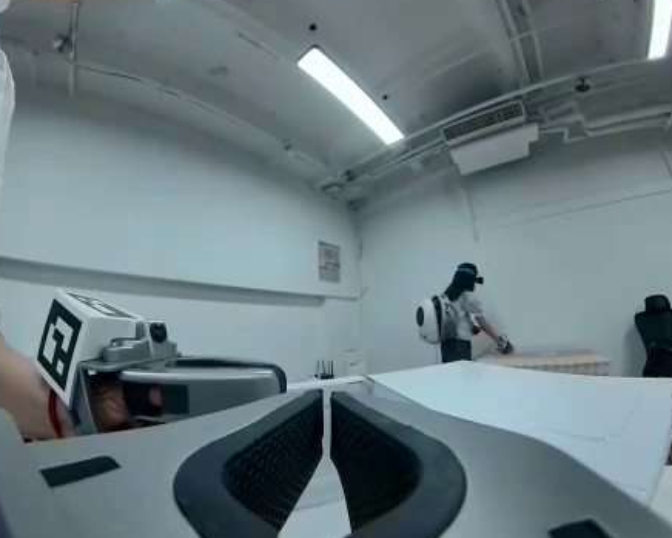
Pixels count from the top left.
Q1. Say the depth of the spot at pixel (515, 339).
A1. That's 2.146 meters.

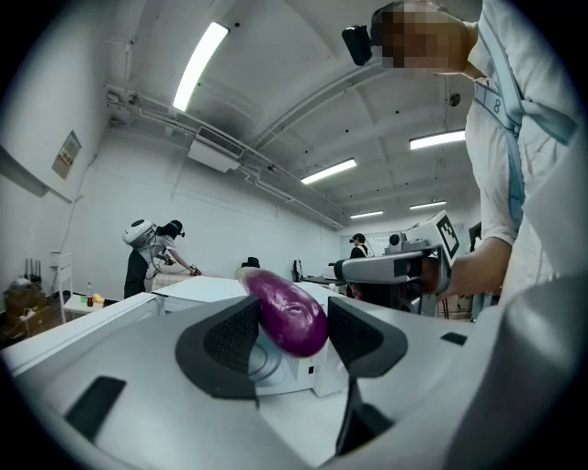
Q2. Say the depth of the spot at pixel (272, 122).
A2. That's 2.080 meters.

